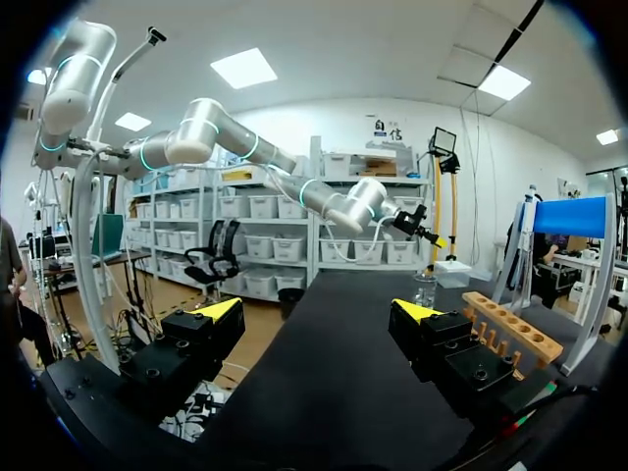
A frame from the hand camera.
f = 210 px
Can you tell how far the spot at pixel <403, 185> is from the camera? 206 cm
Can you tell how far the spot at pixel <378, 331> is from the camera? 36 cm
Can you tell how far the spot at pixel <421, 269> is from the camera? 184 cm
